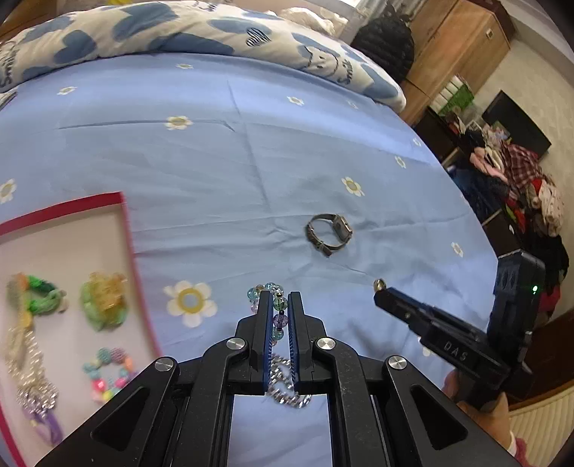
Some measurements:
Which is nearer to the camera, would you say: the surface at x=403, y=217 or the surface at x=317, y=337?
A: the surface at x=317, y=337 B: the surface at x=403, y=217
A: the surface at x=317, y=337
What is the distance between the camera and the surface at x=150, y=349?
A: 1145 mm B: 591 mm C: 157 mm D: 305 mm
C: 157 mm
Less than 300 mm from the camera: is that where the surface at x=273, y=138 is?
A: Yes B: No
B: No
